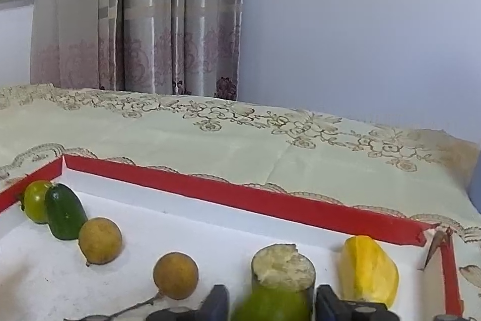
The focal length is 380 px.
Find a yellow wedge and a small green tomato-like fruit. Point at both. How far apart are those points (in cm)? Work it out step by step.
Yellow wedge: pixel (367, 271), depth ≈ 21.0 cm
Small green tomato-like fruit: pixel (37, 200), depth ≈ 24.7 cm
Offset across the image ≈ 23.9 cm
Depth offset = 24.7 - 21.0 = 3.7 cm
Distance = √(offset across the image² + depth offset²) = √(23.9² + 3.7²) = 24.2 cm
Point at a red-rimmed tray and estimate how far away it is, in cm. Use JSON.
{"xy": [233, 193], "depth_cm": 27.1}
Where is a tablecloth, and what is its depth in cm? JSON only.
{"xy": [334, 135], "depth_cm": 47.4}
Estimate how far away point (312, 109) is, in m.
1.214
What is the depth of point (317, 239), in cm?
26.3
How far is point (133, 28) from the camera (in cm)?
84.3
